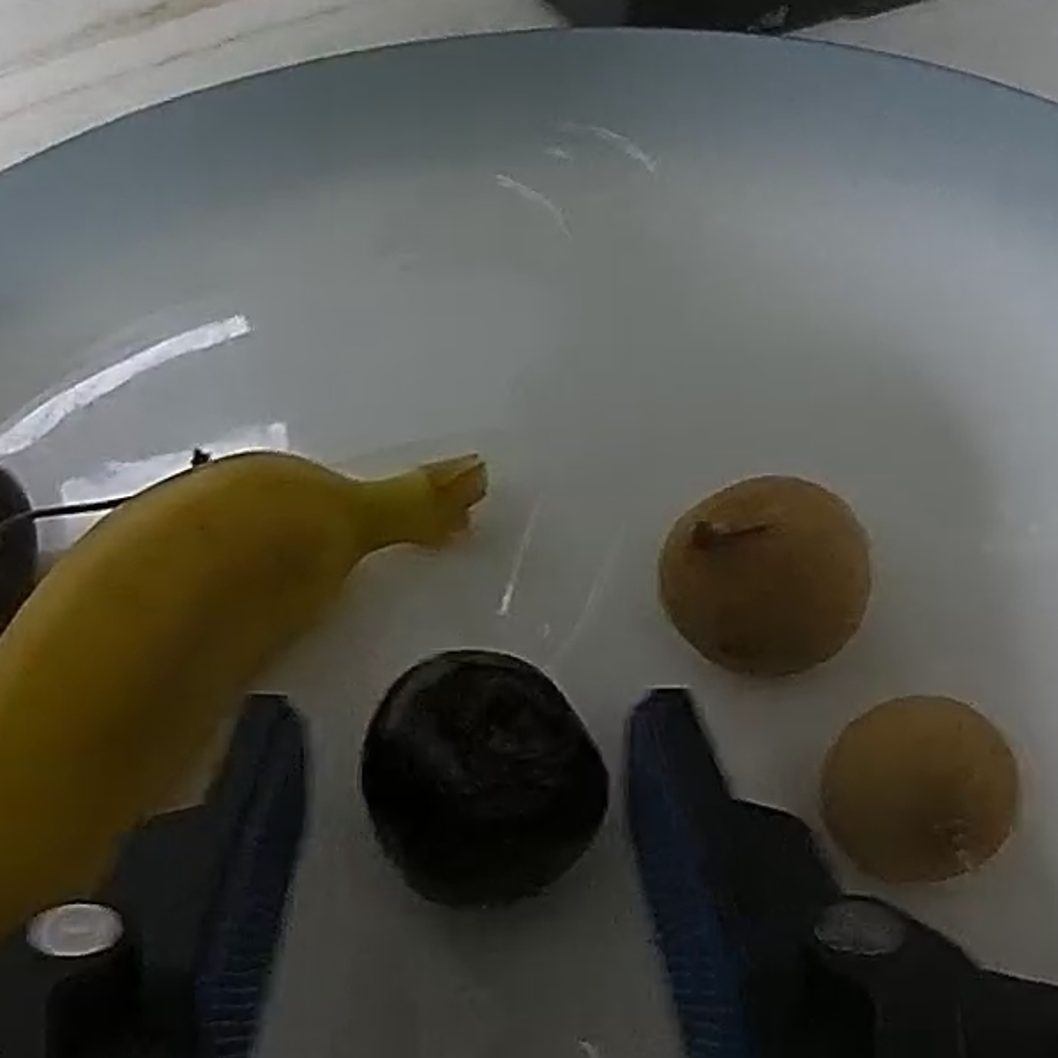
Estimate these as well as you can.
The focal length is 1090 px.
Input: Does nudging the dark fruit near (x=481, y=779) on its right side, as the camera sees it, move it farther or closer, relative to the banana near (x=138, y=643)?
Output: closer
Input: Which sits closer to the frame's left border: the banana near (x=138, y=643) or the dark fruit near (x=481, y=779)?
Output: the banana
